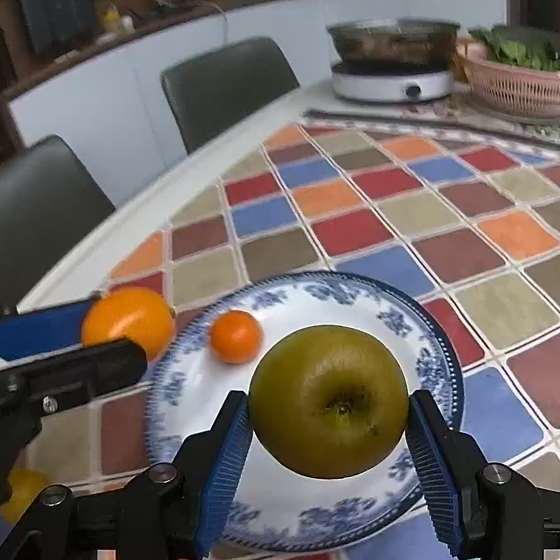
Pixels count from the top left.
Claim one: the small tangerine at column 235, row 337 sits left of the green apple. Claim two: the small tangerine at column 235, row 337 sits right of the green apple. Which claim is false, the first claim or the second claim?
the second claim
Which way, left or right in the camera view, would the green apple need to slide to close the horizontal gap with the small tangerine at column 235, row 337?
left
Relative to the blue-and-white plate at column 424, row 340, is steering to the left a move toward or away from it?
away from
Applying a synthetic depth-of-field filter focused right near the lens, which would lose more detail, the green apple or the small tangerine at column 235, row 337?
the small tangerine
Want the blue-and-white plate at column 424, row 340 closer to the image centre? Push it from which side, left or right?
right
